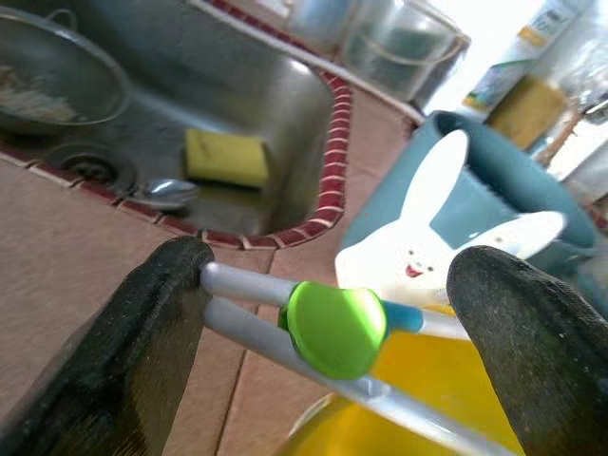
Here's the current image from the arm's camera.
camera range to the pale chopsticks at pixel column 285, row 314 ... 3.4 in.
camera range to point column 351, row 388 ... 3.3 in.
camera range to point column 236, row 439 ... 5.4 in.
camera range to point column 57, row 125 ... 15.1 in.
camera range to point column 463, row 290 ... 3.8 in.
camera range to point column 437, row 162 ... 5.5 in.
